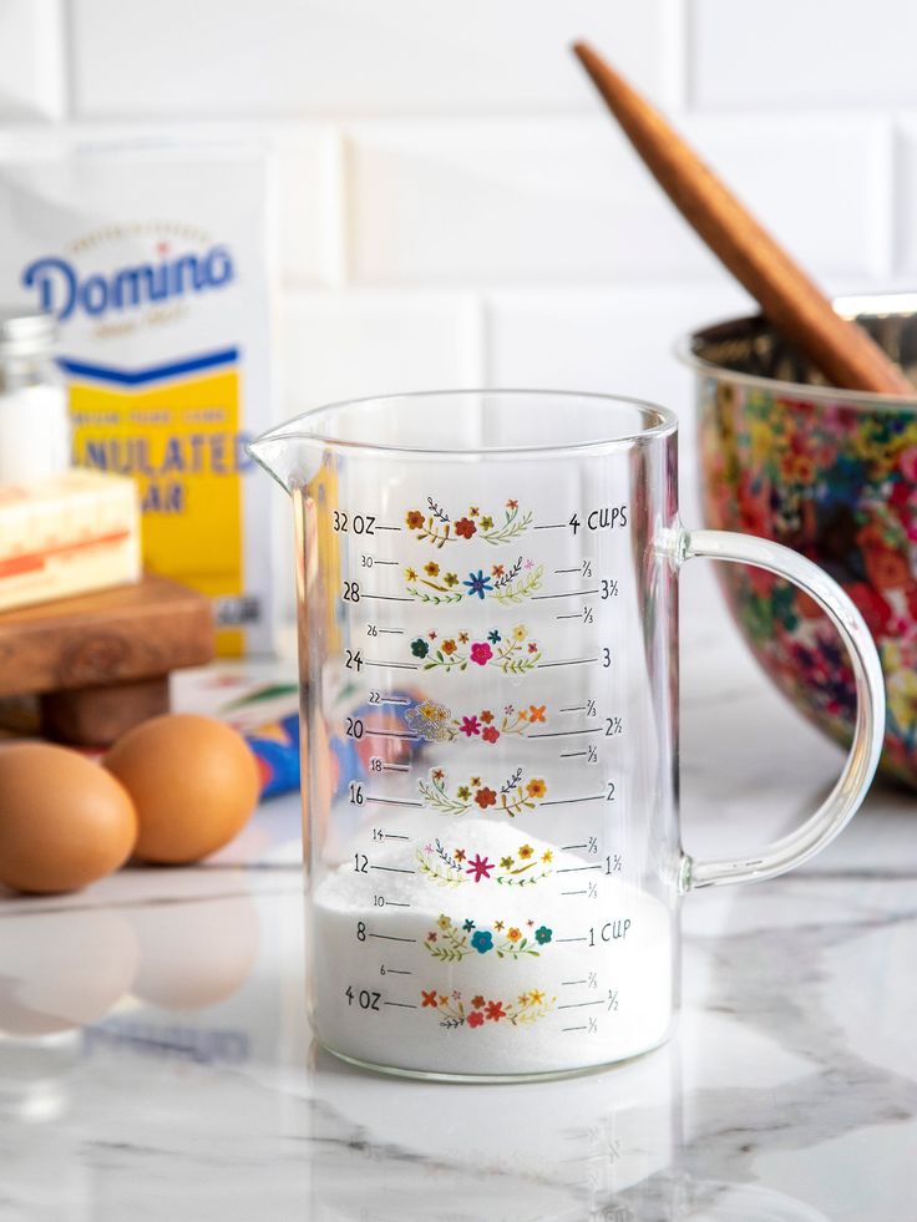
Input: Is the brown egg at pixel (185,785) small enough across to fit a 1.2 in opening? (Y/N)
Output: N
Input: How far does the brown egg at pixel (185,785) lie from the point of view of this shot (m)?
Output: 0.846 m
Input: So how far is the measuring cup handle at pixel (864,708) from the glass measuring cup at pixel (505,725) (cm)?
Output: 10.2 cm
